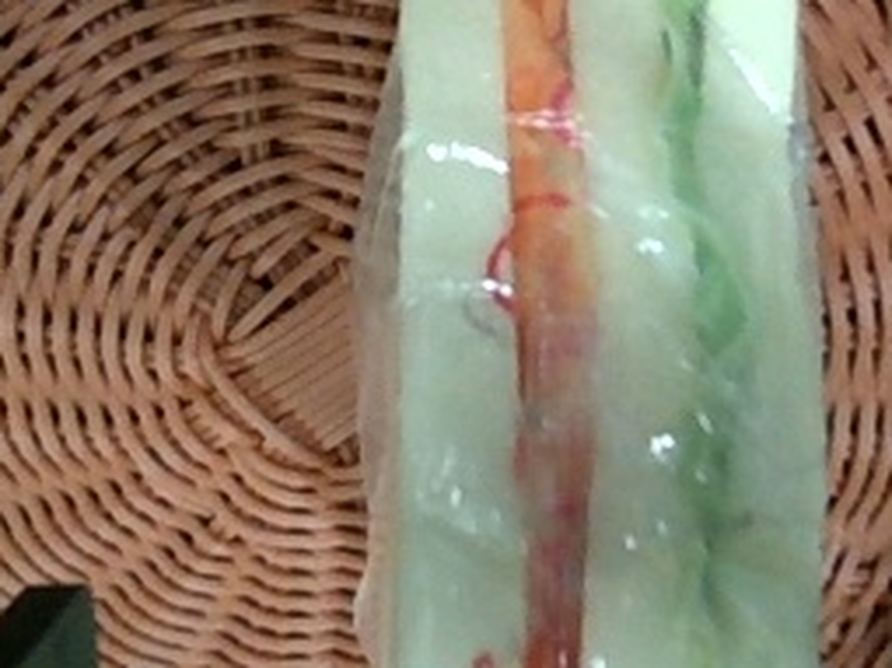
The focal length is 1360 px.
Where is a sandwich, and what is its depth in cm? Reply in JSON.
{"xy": [603, 351], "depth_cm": 14.8}
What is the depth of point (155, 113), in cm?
22.6
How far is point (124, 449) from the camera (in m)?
0.244
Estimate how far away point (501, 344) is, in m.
0.147
